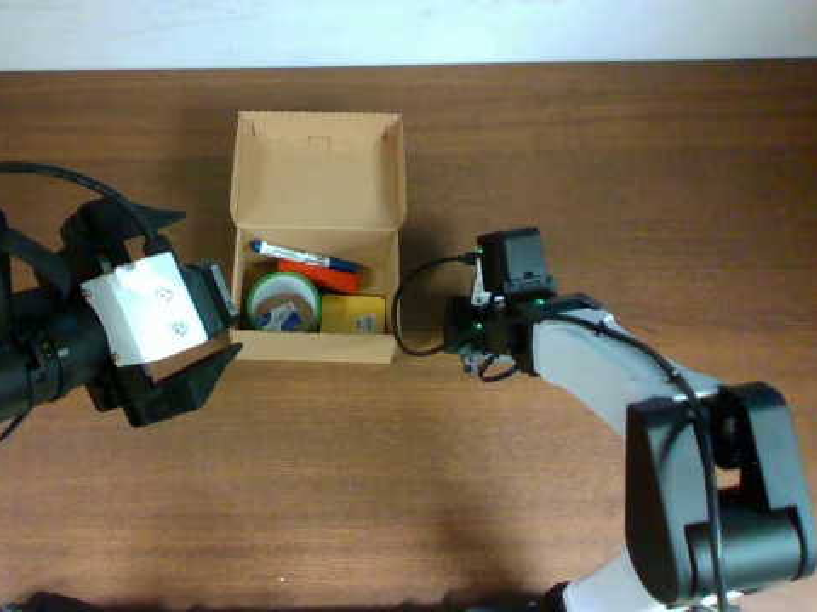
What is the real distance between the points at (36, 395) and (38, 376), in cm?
1.2
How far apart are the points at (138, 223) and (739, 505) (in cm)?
40.8
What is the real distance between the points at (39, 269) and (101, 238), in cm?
5.8
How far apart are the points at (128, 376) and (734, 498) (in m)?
0.379
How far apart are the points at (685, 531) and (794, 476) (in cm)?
7.6
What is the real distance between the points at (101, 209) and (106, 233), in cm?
1.5
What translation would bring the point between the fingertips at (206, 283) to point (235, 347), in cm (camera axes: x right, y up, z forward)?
2.1, -4.4, -1.1
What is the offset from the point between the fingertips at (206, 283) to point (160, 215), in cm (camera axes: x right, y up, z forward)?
-2.7, 4.4, -3.0
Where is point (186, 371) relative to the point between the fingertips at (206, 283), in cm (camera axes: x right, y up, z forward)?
-1.2, -6.0, -1.5
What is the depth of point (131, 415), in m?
0.513
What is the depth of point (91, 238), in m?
0.454
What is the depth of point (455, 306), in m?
0.854
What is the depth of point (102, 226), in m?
0.463
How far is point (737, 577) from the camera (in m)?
0.458
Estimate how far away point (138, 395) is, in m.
0.459
